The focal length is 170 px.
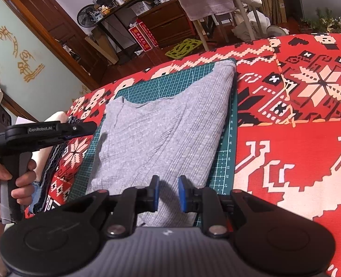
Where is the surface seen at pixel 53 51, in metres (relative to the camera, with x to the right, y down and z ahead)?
(-1.208, -0.904, 1.310)

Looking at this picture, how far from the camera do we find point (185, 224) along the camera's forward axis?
143 millimetres

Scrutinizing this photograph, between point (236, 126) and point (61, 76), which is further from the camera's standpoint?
point (61, 76)

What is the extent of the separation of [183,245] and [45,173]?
17.93 inches

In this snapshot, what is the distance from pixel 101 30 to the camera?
2078mm

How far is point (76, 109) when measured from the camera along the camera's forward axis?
0.55 meters

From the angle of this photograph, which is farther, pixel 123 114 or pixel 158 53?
pixel 158 53

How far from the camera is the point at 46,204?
12.90 inches

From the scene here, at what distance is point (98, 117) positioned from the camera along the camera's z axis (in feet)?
1.36

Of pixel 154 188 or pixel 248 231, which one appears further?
pixel 154 188

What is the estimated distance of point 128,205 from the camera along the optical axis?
70 millimetres

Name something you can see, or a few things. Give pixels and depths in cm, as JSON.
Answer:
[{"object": "mat", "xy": [229, 147], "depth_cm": 18.8}, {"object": "red patterned blanket", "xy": [290, 147], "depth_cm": 15.0}]

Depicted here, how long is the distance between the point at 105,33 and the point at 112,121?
255.0 centimetres

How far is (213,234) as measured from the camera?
0.05m

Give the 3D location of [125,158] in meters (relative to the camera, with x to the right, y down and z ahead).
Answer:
(-0.066, 0.029, 0.245)

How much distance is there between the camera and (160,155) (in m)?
0.20

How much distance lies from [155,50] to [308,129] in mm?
2053

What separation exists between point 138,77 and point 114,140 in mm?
213
